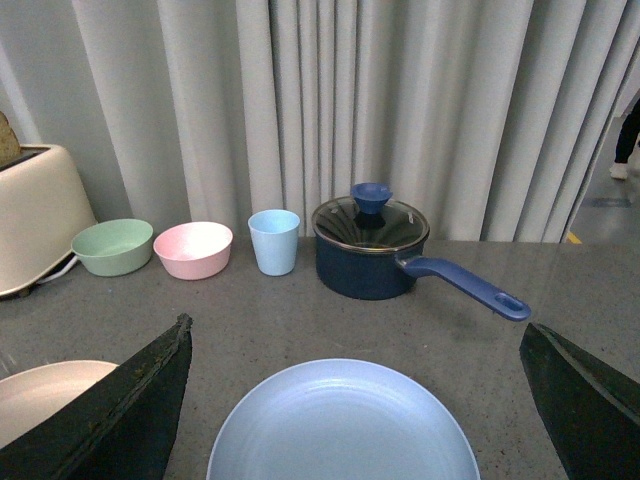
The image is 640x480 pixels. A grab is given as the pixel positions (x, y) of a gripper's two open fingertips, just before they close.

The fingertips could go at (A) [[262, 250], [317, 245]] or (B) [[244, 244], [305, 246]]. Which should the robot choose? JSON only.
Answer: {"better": "B", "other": "finger_hits_object"}

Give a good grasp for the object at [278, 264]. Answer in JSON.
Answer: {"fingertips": [[249, 250], [304, 244]]}

